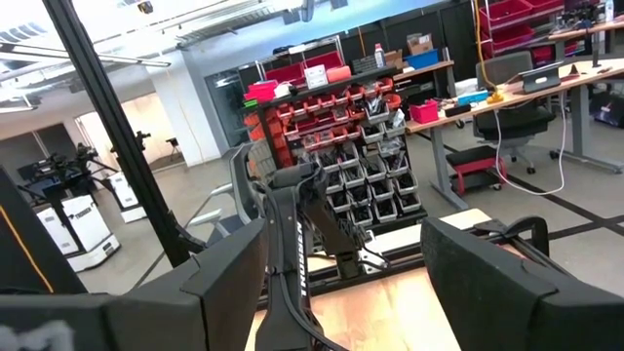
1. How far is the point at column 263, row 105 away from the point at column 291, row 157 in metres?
0.46 m
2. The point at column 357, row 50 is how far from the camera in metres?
4.45 m
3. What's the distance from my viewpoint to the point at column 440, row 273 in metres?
0.09 m
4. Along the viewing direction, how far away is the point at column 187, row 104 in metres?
5.14 m
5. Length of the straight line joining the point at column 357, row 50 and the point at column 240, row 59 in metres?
1.90 m
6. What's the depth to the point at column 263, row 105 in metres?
2.51 m
